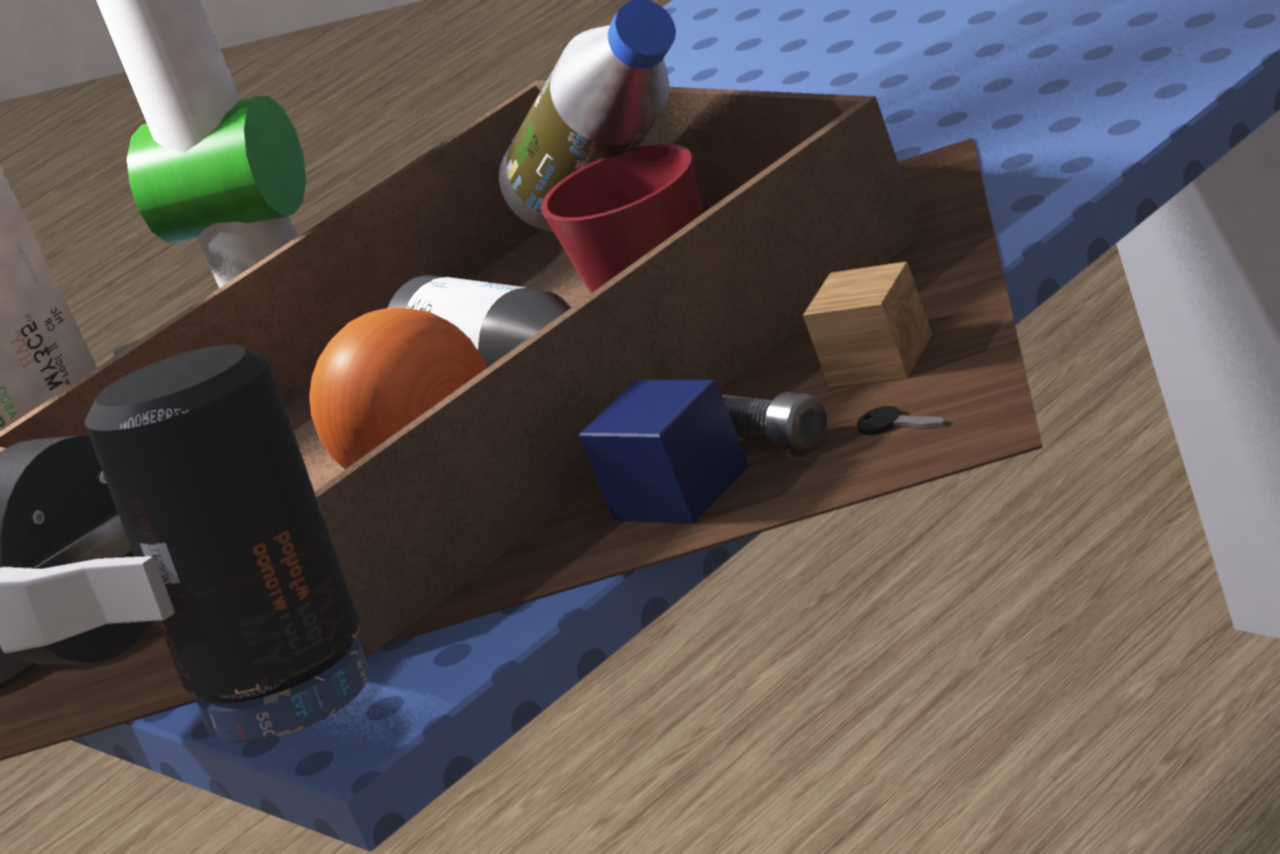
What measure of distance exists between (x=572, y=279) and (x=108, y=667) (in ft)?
1.123

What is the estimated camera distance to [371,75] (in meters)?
4.491

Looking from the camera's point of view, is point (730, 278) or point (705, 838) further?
point (705, 838)

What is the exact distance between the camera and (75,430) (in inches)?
57.44

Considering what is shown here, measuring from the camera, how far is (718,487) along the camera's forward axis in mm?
1288

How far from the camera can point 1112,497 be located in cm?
264.1

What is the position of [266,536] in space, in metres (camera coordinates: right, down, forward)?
(-0.124, 0.036, 0.996)

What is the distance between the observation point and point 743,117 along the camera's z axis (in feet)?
4.923

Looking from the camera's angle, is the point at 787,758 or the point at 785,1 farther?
the point at 787,758

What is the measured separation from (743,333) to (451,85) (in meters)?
2.976

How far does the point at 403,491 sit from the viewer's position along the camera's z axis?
1274 millimetres

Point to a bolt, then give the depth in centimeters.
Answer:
[781,419], 128.8 centimeters

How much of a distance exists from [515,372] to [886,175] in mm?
237

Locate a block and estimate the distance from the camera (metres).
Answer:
(664, 450), 1.260 metres

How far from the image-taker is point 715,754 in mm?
2496

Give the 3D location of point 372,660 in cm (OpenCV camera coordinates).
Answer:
(-11.3, 9.9, 127.1)

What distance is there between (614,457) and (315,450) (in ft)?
0.803

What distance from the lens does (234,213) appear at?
5.032ft

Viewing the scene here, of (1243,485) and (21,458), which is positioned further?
(1243,485)
